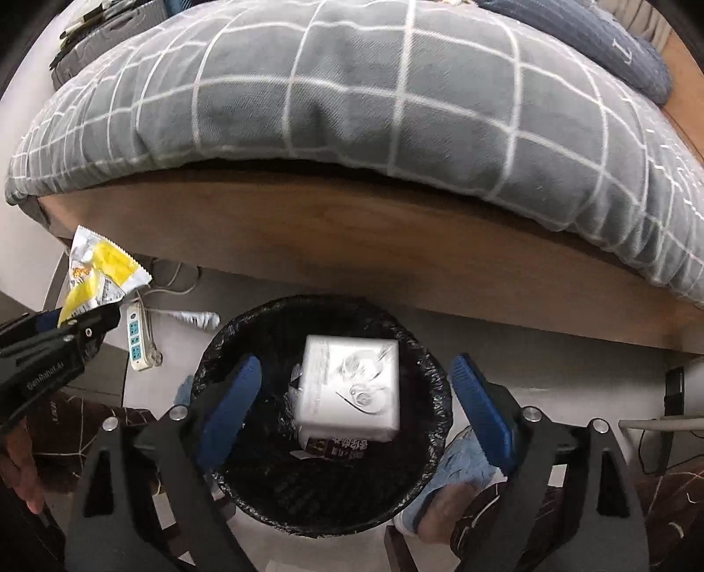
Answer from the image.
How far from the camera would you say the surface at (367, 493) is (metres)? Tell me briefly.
Roughly 0.268 meters.
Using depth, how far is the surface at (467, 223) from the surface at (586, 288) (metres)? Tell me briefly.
Somewhere around 0.146 meters.
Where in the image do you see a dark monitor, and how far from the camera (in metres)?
There isn't a dark monitor in this view.
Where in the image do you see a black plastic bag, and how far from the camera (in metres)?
(326, 497), 0.268 meters
